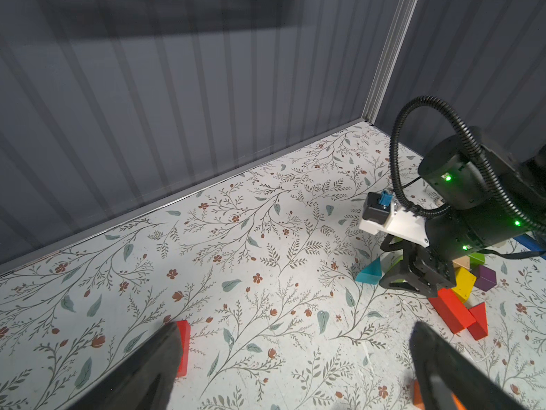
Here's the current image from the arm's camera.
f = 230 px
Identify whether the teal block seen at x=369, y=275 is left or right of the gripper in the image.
right
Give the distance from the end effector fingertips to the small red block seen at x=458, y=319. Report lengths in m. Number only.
0.398
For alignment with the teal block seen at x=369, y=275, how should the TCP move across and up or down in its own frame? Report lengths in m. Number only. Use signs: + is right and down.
(0.131, 0.204)
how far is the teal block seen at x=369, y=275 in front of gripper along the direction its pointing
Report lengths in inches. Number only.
9.6
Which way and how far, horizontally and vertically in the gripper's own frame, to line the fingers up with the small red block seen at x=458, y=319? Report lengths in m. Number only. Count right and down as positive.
(0.260, 0.236)
